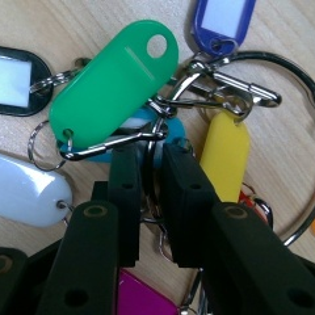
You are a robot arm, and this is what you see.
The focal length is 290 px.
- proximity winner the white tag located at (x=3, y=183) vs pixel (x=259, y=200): white tag located at (x=3, y=183)
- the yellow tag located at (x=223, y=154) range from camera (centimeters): 11.1
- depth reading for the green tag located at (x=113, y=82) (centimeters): 8.8
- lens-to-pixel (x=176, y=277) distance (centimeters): 13.2
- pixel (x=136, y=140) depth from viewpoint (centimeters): 8.8
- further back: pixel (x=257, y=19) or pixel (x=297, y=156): pixel (x=297, y=156)
